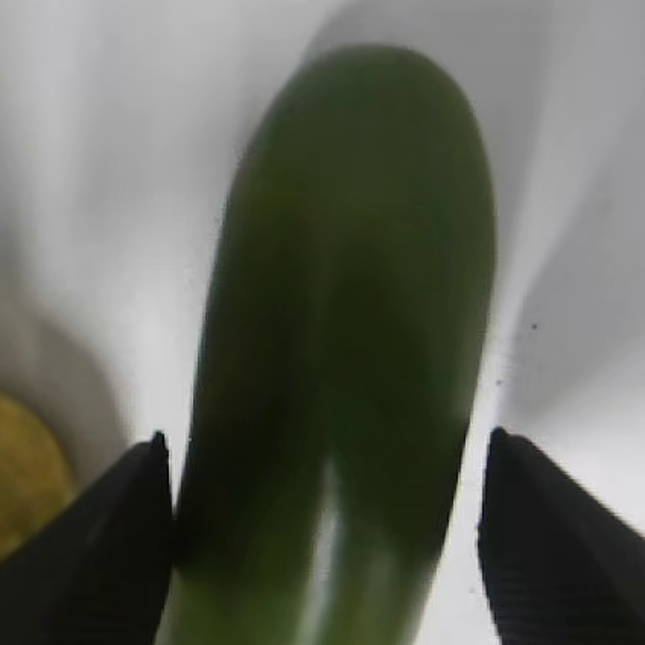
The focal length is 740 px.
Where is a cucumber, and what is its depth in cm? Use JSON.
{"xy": [346, 330], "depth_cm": 9.7}
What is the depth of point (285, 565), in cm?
10.1
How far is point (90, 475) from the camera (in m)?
0.156
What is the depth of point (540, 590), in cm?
9.5
